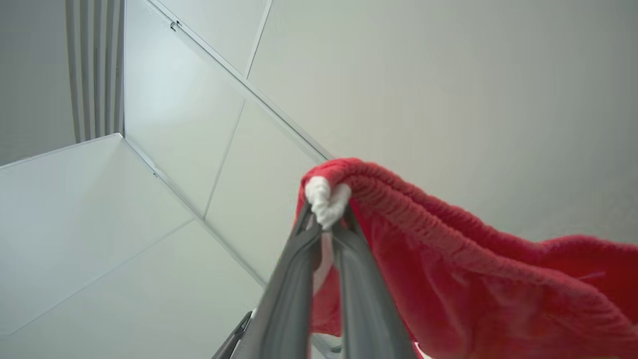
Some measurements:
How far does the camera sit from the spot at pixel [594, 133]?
It's about 41.0 centimetres away.
